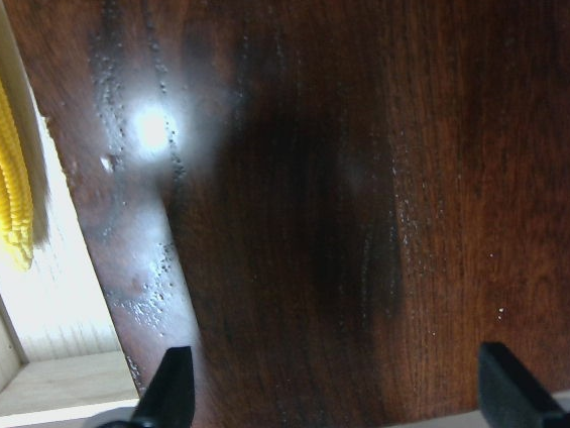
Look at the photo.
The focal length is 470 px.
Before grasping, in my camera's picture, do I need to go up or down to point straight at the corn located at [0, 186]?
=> Up, toward the corn located at [0, 186].
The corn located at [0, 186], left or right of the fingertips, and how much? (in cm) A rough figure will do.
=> 18 centimetres to the left to line up with the corn located at [0, 186].
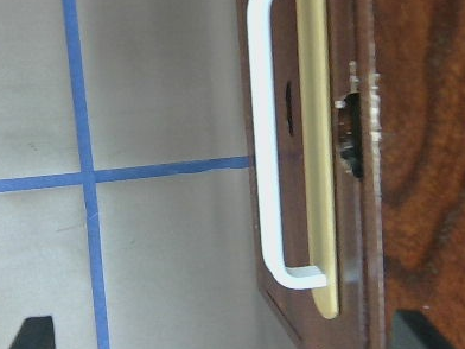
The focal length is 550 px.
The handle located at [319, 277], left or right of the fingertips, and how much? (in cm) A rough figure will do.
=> 6 centimetres to the right to line up with the handle located at [319, 277].
